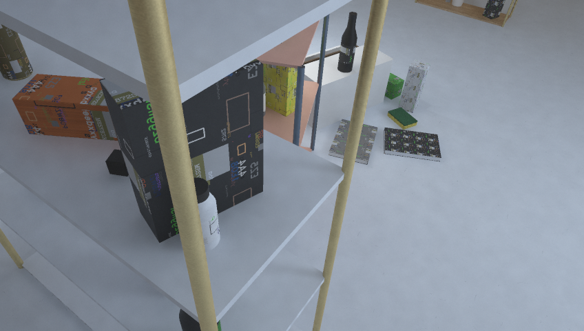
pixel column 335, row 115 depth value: 1.74 m
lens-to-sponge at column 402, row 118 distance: 1.78 m
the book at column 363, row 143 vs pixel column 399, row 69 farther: pixel column 399, row 69
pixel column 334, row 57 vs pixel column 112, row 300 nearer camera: pixel column 112, row 300
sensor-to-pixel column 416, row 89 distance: 1.77 m
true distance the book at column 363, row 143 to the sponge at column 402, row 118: 0.26 m
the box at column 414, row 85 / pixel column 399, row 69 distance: 0.39 m
